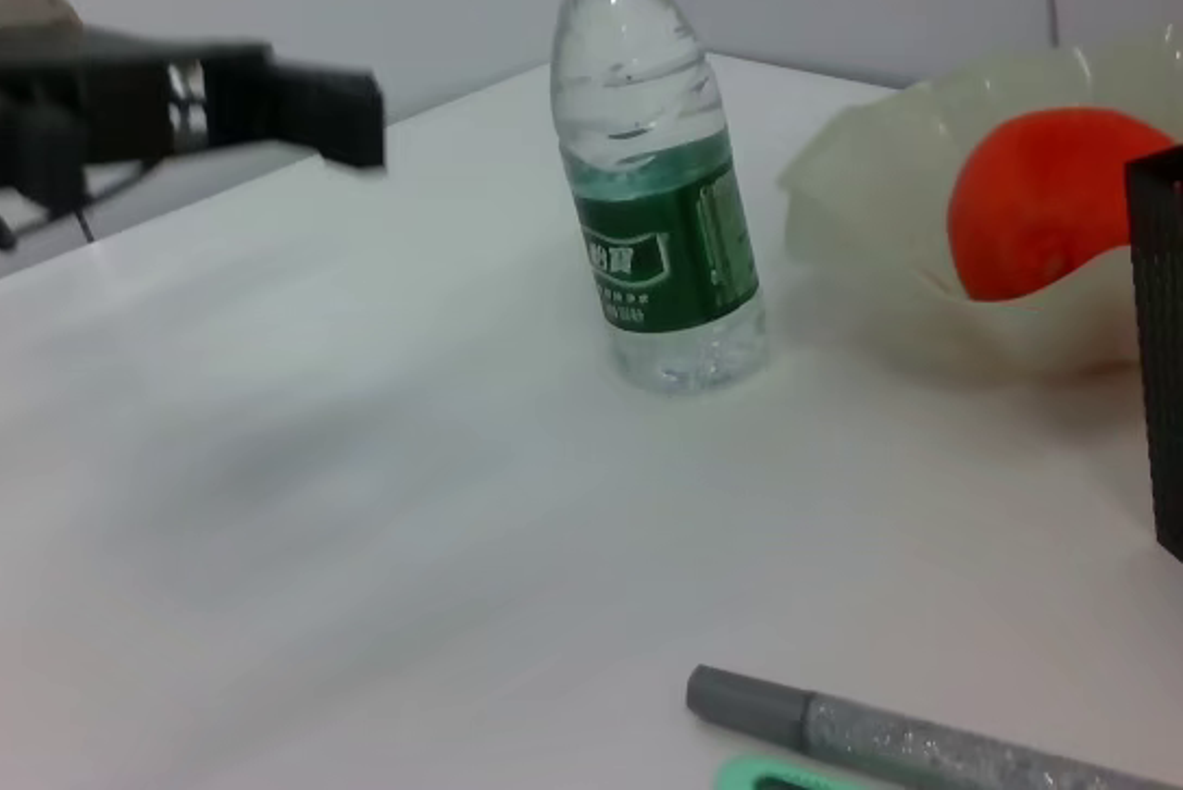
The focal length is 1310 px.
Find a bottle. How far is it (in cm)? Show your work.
Position in the image: (633, 88)
Endpoints: (564, 158), (724, 125)
Size in the image = √((724 - 564)² + (158 - 125)²) = 163 px
Physical size ≈ 5.6 cm
Distance = focal length · physical size / size in the image = 1310 · 5.6 / 163 = 45.0 cm
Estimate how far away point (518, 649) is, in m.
0.38
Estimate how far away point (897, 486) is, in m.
0.41
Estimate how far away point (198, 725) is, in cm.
38.9
